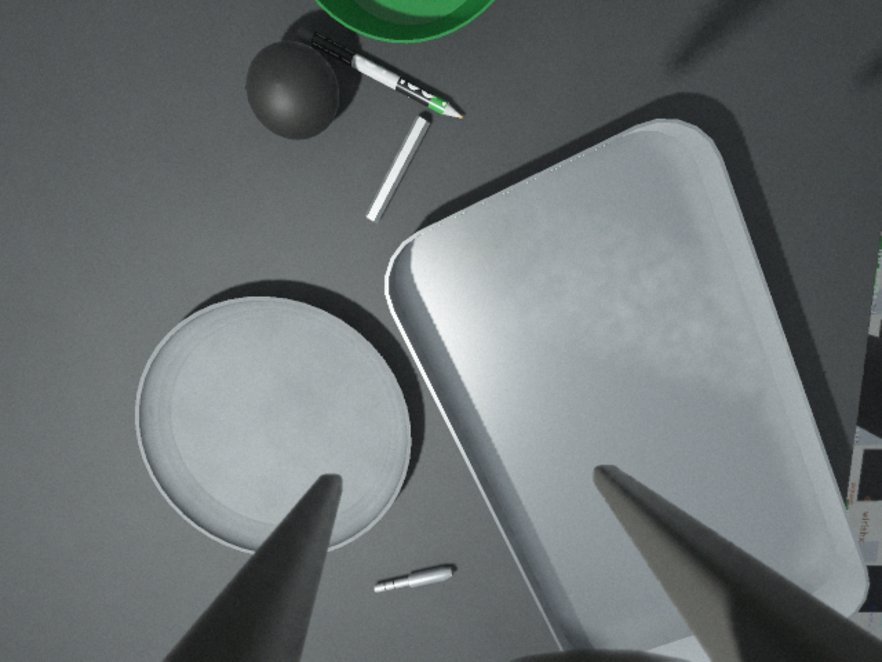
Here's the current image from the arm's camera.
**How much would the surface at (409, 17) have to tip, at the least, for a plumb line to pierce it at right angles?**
About 2 deg

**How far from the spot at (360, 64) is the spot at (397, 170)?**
About 2.7 inches

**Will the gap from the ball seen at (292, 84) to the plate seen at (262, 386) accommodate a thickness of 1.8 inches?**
Yes

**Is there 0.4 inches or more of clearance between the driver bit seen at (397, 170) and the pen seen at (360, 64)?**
No

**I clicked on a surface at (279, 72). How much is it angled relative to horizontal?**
About 10 deg

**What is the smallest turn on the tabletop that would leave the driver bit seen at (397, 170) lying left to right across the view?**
About 60 deg

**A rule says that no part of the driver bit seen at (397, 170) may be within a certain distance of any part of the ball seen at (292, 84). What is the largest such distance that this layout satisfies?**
About 1.8 inches

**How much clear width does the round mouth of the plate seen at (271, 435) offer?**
About 7.7 inches

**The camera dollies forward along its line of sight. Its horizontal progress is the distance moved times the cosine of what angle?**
About 77 deg

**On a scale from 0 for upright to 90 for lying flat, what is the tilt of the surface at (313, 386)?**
About 90 deg

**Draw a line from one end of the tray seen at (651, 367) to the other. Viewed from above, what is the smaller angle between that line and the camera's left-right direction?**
About 65 deg

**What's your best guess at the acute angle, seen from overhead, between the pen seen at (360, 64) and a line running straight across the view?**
About 27 deg

